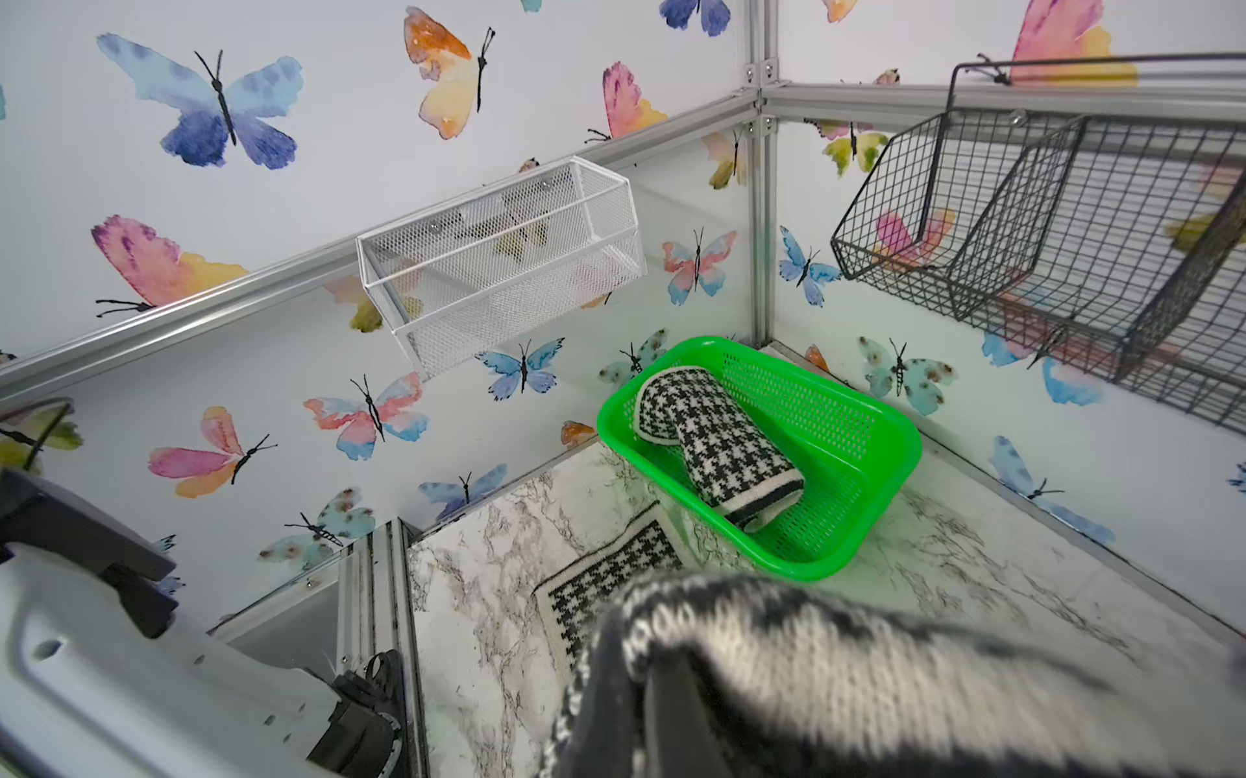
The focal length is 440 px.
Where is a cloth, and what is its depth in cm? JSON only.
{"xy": [742, 474], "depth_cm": 52.8}
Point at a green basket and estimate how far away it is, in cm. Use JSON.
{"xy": [850, 441], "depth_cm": 59.0}
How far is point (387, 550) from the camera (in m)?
0.656
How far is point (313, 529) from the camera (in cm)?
64.1
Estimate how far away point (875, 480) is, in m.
0.562
